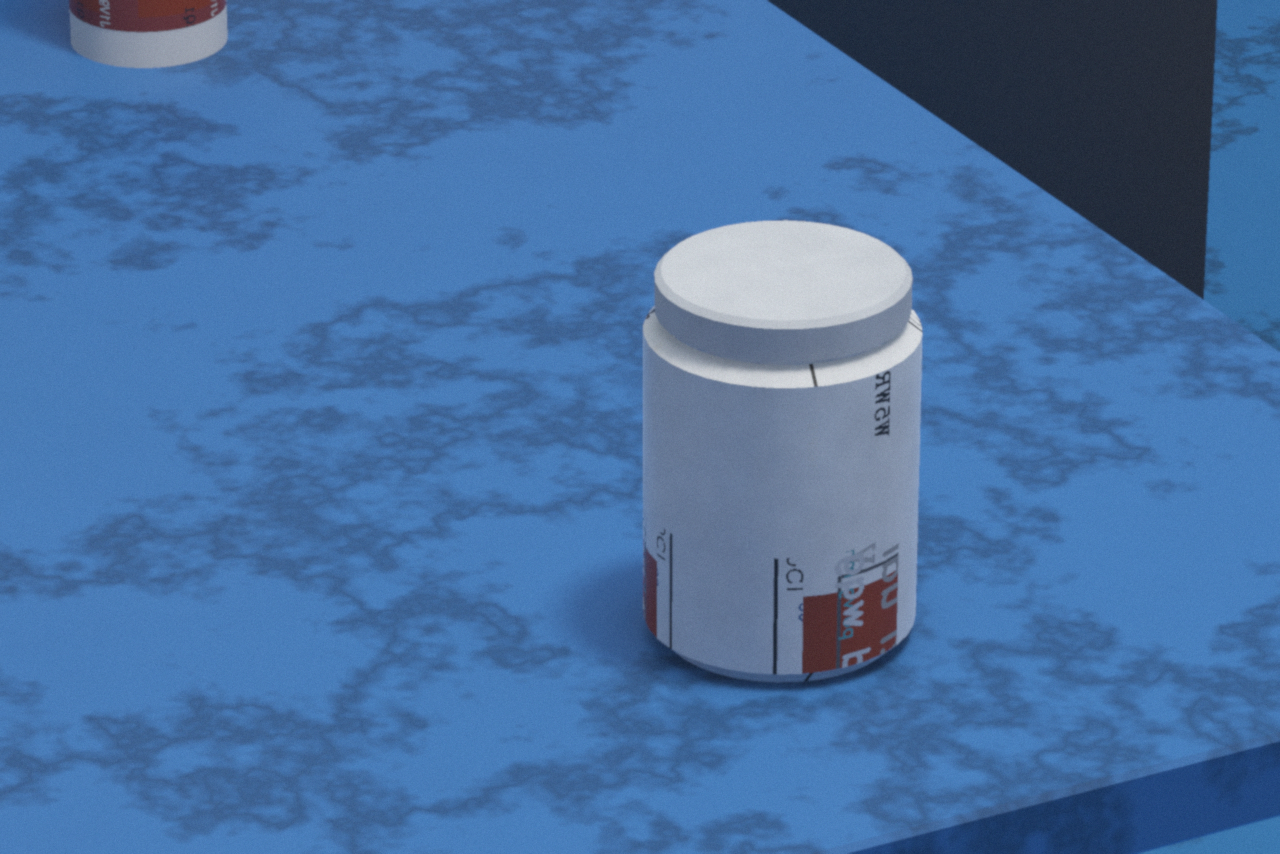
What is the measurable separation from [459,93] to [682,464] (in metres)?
0.488

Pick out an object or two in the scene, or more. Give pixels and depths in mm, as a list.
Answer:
- jar (781, 451): 1748 mm

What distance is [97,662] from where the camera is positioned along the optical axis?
1.801 metres

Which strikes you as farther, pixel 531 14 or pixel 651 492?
pixel 531 14

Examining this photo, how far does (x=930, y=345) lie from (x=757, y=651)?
0.264 meters

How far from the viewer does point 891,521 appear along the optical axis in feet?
5.829

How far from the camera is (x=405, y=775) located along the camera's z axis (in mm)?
1736

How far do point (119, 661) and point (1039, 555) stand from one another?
302 mm

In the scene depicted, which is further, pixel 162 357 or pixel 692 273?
pixel 162 357

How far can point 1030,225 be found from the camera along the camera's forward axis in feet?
6.923

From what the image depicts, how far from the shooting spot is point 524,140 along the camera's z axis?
218.3 centimetres

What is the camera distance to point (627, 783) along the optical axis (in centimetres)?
173.1

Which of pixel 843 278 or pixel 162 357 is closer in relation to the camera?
pixel 843 278

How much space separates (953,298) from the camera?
205.1 cm

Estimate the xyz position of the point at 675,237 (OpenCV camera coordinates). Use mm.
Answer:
(13, -69, 2100)

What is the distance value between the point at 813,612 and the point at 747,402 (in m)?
0.074

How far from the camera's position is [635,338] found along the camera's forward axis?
6.629 feet

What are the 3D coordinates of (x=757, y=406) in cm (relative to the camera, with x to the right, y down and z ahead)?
(3.6, -0.6, 174.3)
